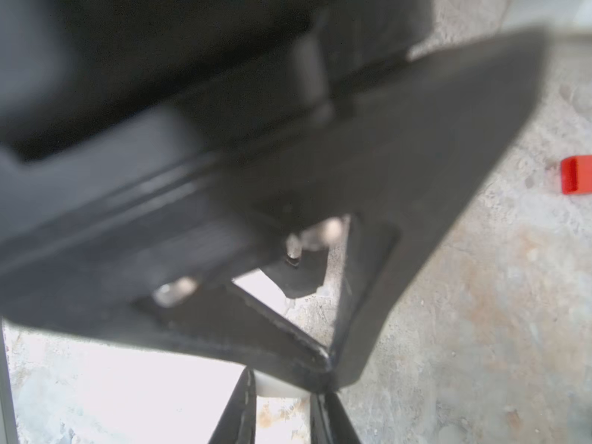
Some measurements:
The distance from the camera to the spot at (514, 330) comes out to 0.132 m.
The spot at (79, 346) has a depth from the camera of 0.128 m.
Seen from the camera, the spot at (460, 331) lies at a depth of 0.132 m.
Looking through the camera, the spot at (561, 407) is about 0.130 m away.
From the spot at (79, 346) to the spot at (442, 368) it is 0.193 m.
